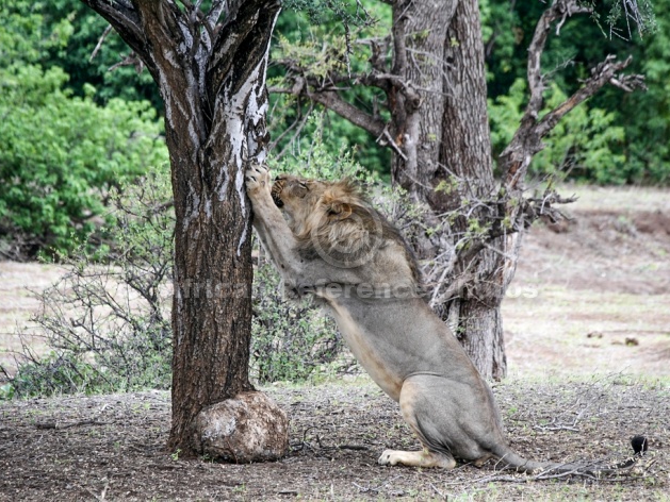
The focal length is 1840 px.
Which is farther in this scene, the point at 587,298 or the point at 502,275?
the point at 587,298

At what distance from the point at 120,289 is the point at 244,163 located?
56.1 ft

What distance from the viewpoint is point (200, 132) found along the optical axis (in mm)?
12071

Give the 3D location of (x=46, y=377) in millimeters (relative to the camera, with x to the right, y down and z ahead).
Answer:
(-3121, 1365, 19872)

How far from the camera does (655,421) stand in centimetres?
1558

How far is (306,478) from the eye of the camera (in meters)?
11.9

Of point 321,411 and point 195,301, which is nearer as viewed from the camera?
point 195,301

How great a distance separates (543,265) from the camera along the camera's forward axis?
45956 millimetres

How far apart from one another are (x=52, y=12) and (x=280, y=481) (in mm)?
44928

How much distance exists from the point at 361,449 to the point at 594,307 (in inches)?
960

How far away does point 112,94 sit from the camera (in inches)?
2152

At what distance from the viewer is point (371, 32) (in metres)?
37.5

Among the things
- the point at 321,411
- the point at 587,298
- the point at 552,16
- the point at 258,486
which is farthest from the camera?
the point at 587,298

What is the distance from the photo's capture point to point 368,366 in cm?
1347

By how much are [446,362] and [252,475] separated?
2.13m

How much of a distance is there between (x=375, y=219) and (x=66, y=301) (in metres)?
6.21

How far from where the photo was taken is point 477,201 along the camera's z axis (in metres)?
20.0

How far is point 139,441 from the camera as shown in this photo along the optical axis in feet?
44.1

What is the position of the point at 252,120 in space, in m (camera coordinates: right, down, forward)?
(-0.55, -0.88, 12.41)

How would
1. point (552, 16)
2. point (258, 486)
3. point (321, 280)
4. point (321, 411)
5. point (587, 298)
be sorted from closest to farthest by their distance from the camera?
point (258, 486) → point (321, 280) → point (321, 411) → point (552, 16) → point (587, 298)

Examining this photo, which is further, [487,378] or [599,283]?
[599,283]

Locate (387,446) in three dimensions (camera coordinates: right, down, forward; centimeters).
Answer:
(40, 149, 1396)

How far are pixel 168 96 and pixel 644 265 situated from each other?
3662 centimetres
